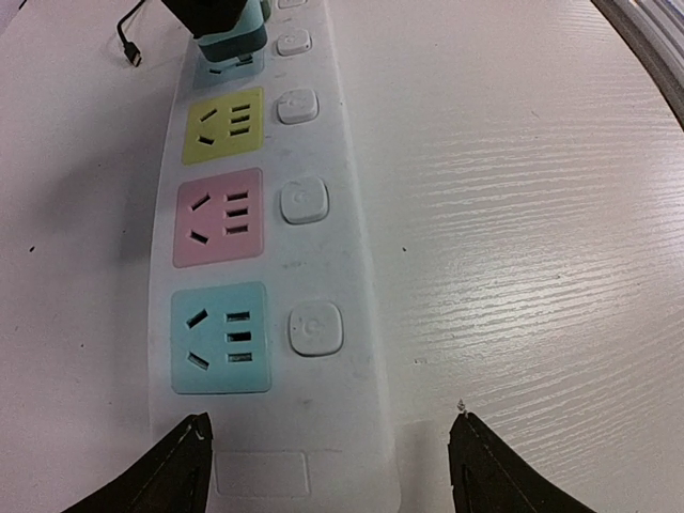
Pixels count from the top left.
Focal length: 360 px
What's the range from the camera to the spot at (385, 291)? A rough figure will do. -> 0.13 meters
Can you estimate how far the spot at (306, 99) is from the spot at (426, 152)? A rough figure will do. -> 0.06 meters
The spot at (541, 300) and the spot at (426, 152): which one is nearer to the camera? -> The spot at (541, 300)
